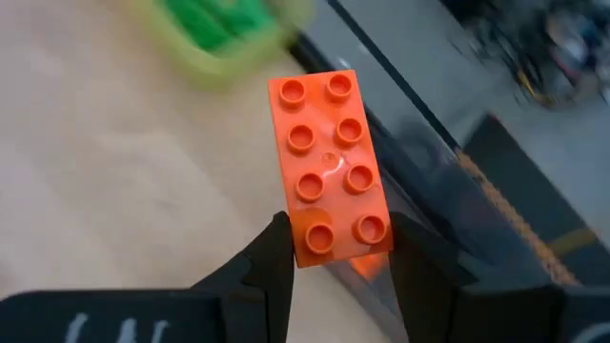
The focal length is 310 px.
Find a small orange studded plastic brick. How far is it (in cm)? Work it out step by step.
Position in the image: (337, 208)
Edge pixels: (314, 75), (345, 257)
Size in the image = sqrt((345 - 314)^2 + (257 - 75)^2) = 185 px
True size: about 6.0 cm
Depth = focal length * true size / size in the image = 310 * 6.0 / 185 = 10.1 cm
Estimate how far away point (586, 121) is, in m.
2.232
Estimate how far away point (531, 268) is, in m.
0.284
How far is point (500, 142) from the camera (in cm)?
179.4
